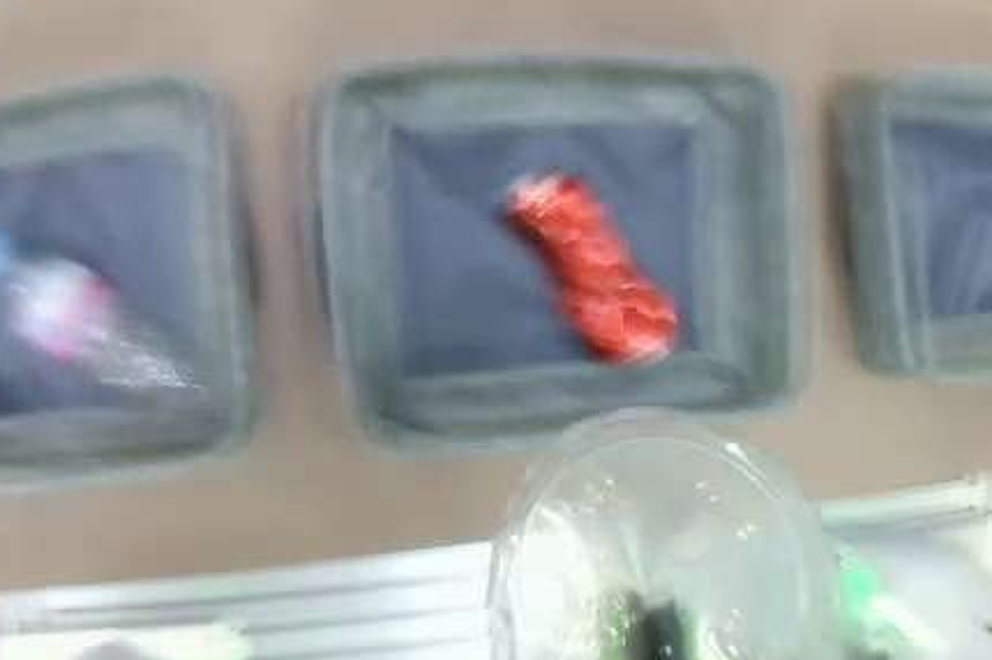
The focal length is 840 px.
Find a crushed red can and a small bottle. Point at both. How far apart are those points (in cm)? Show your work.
Crushed red can: pixel (624, 315), depth ~ 51.5 cm
Small bottle: pixel (70, 310), depth ~ 41.6 cm
Offset across the image ~ 32.5 cm
Depth offset = 51.5 - 41.6 = 9.9 cm
Distance = sqrt(offset across the image**2 + depth offset**2) = sqrt(32.5**2 + 9.9**2) = 34.0 cm
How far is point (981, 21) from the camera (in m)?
0.591
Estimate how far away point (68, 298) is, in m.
0.413
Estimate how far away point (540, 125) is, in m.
0.514
